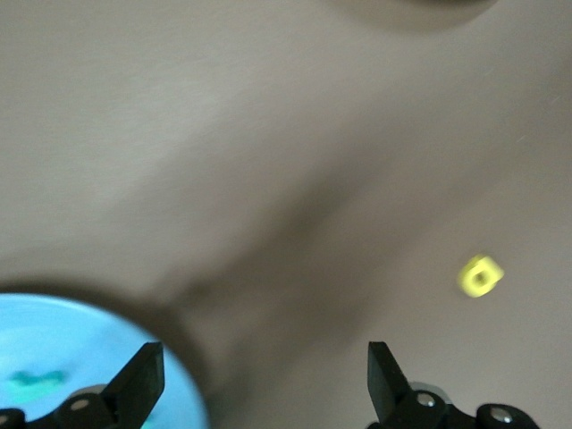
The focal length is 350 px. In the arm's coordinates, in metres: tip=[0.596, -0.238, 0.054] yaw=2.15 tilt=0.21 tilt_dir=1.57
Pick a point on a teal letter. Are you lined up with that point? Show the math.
Teal letter: at (37, 379)
Going straight down, the gripper lands at: (255, 295)
Error right in the image ~ -0.131 m
Error up in the image ~ -0.035 m
Image right, in the arm's axes = (cos(yaw), sin(yaw)) = (cos(2.15), sin(2.15)) = (-0.547, 0.837)
Image up, in the arm's axes = (-sin(yaw), cos(yaw)) = (-0.837, -0.547)
Move = error right * image right + error up * image up = -0.131 * (-0.547, 0.837) + (-0.035) * (-0.837, -0.547) = (0.101, -0.091) m
Target = tip + move = (0.596, -0.238) + (0.101, -0.091) = (0.697, -0.329) m
Length of the move = sqrt(0.101**2 + (-0.091)**2) = 0.136 m
Lined up (within 0.02 m)? 0.136 >= 0.02, so no
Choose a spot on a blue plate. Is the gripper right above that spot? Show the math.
Blue plate: at (81, 349)
Going straight down, the gripper lands at: (255, 295)
Error right in the image ~ -0.105 m
Error up in the image ~ -0.020 m
Image right, in the arm's axes = (cos(yaw), sin(yaw)) = (cos(2.15), sin(2.15)) = (-0.547, 0.837)
Image up, in the arm's axes = (-sin(yaw), cos(yaw)) = (-0.837, -0.547)
Move = error right * image right + error up * image up = -0.105 * (-0.547, 0.837) + (-0.020) * (-0.837, -0.547) = (0.074, -0.077) m
Target = tip + move = (0.596, -0.238) + (0.074, -0.077) = (0.670, -0.315) m
Length of the move = sqrt(0.074**2 + (-0.077)**2) = 0.107 m
Lined up (within 0.02 m)? 0.107 >= 0.02, so no
